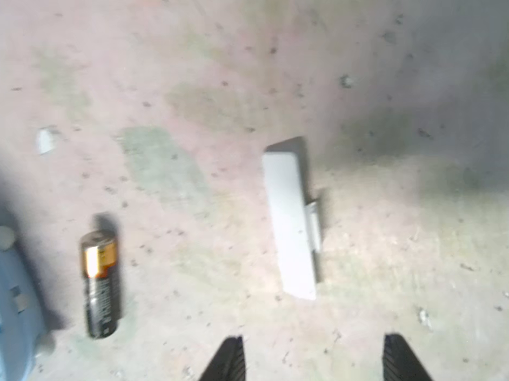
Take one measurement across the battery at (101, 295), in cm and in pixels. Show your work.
Physical size ~ 5.1 cm
Opposite edges: (97, 230), (104, 337)
Apparent size = sqrt((104 - 97)**2 + (337 - 230)**2) = 107 px
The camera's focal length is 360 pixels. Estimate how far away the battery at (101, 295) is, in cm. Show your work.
Distance = focal length * physical size / apparent size = 360 * 5.1 / 107 = 17.2 cm
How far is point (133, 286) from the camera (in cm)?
18.1
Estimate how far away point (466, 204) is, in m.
0.129
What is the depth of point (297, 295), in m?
0.153
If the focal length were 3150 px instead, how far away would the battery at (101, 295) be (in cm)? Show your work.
Distance = focal length * physical size / apparent size = 3150 * 5.1 / 107 = 150.1 cm
